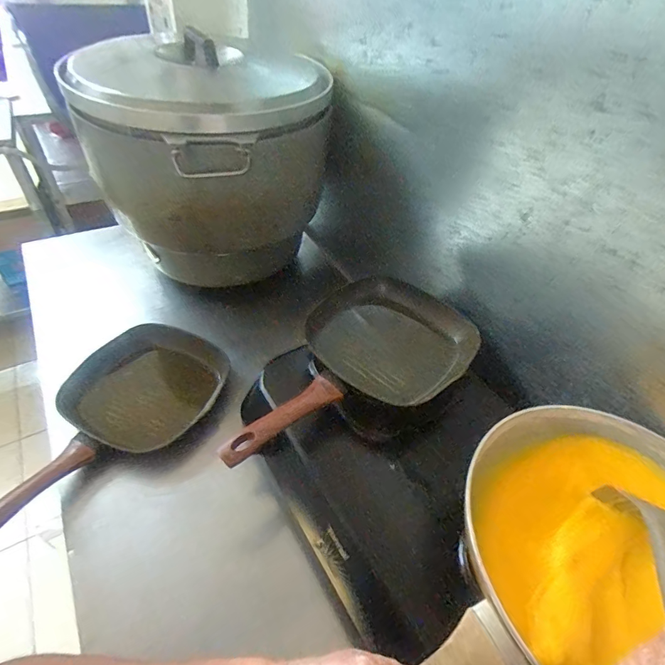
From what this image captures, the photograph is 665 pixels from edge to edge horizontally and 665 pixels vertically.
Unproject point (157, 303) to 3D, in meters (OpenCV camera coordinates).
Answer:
(-0.544, -0.090, 1.237)

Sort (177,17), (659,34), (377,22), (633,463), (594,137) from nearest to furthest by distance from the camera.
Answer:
(659,34)
(594,137)
(633,463)
(377,22)
(177,17)

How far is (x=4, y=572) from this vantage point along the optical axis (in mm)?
1234

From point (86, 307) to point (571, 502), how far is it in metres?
1.463

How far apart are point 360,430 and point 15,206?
2.286 meters

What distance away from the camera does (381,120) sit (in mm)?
739

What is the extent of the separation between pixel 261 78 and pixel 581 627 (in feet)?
3.270

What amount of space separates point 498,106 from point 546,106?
0.254ft

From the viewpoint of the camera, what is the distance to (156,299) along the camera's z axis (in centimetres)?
122.7

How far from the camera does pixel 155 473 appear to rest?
0.623 metres

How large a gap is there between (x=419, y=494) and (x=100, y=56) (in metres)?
1.039

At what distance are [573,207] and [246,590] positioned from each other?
66.1 cm

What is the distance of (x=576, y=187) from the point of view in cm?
46.8

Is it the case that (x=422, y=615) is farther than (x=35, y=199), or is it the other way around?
(x=35, y=199)

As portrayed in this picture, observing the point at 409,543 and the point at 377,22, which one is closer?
the point at 409,543

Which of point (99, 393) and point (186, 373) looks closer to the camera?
point (99, 393)

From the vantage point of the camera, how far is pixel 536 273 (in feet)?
1.792

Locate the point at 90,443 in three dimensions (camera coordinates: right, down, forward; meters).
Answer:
(-0.374, 0.171, 0.616)

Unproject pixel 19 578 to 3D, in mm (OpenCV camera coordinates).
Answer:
(-976, 767, 1246)

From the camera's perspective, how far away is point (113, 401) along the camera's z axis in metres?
0.702

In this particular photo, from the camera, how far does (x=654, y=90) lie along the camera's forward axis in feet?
1.239

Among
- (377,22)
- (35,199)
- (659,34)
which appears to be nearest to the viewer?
(659,34)

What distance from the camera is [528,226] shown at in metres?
0.539
